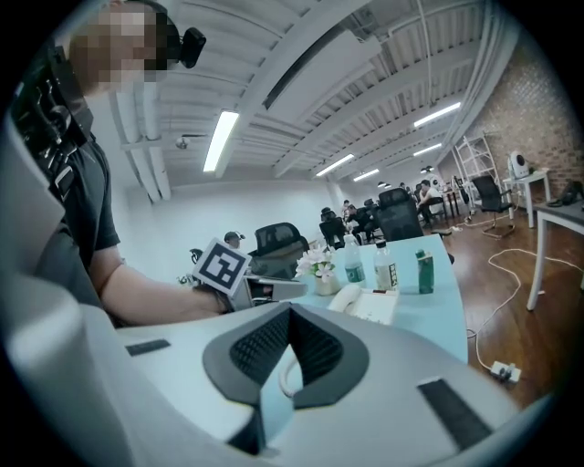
Seen from the camera, the phone at [370, 306] lies at a depth of 0.30 metres.
The spot at pixel [326, 167] has a depth from the camera of 4.03 metres.
The camera is separated from the spot at pixel [361, 222] by 3.30 metres.
The depth of the spot at pixel [401, 140] is 3.38 metres.
A string stretched from the spot at pixel [412, 256] to the phone at [370, 306] would measure 0.46 metres.
